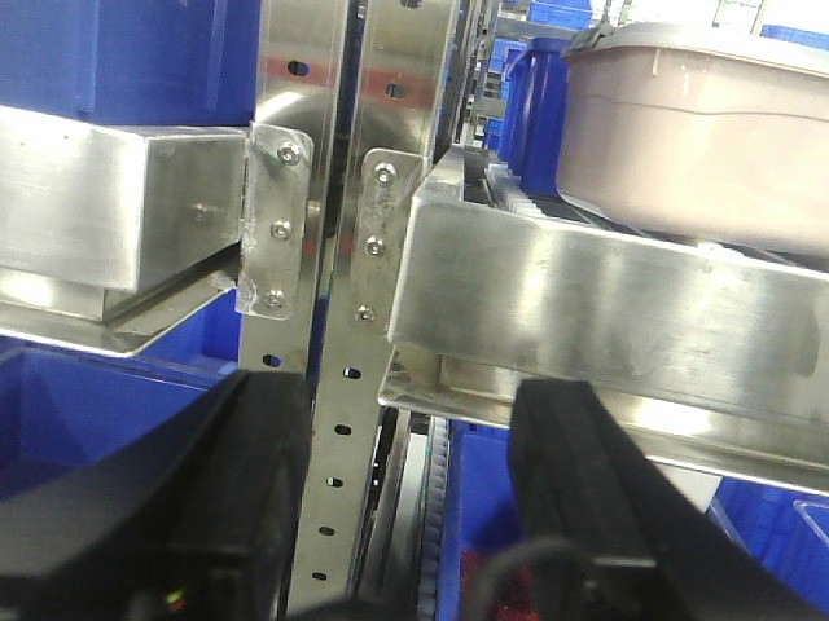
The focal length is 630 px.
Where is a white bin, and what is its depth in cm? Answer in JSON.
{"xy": [700, 130], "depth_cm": 48.3}
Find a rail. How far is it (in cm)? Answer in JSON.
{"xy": [622, 312], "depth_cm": 27.4}
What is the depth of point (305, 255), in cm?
41.5
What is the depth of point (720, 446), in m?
0.318
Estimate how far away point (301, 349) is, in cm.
43.9
